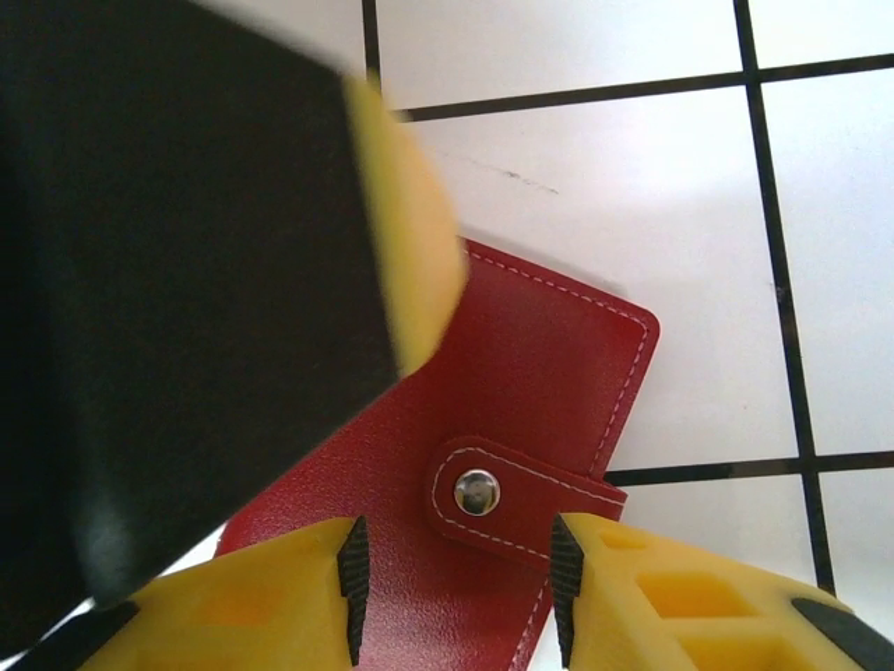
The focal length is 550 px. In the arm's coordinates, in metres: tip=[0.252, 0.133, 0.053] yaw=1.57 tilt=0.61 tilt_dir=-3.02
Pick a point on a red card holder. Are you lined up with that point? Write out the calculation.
Red card holder: at (523, 397)
Where the gripper would land if it went straight down: (468, 517)
Offset right in the image ≈ 0.013 m
Offset up in the image ≈ 0.025 m
Image right, in the arm's axes = (cos(yaw), sin(yaw)) = (cos(1.57), sin(1.57)) = (0.001, 1.000)
Image up, in the arm's axes = (-sin(yaw), cos(yaw)) = (-1.000, 0.001)
Move = offset right * image right + offset up * image up = 0.013 * (0.001, 1.000) + 0.025 * (-1.000, 0.001) = (-0.025, 0.013) m
New position = tip + move = (0.252, 0.133) + (-0.025, 0.013) = (0.227, 0.146) m
Length of the move = sqrt((-0.025)^2 + 0.013^2) = 0.028 m
Lined up (within 0.02 m)? 0.028 >= 0.02, so no
